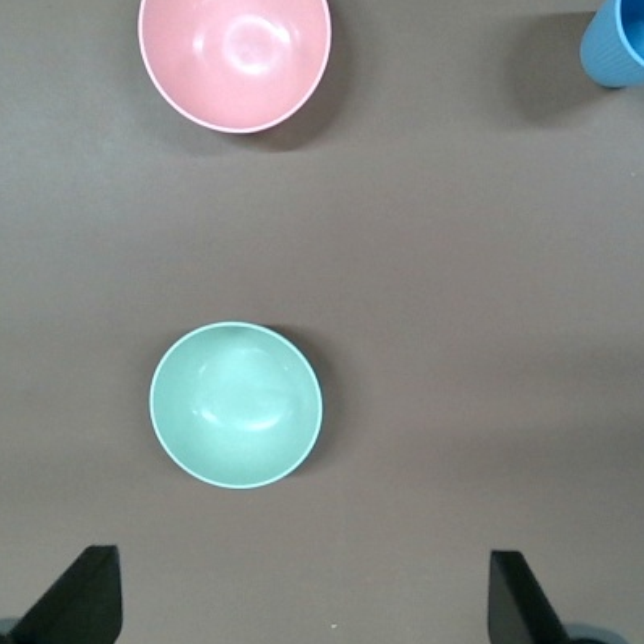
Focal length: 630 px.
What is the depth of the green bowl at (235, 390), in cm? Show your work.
Actual size ≈ 13.7 cm
Edge pixels: (149, 405), (321, 405)
Size in pixels = 321 − 149 = 172 px
Depth = focal length × actual size / size in pixels = 630 × 13.7 / 172 = 50.2 cm
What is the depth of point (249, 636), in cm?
58.5
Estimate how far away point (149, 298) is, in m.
0.528
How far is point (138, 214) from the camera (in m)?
0.514
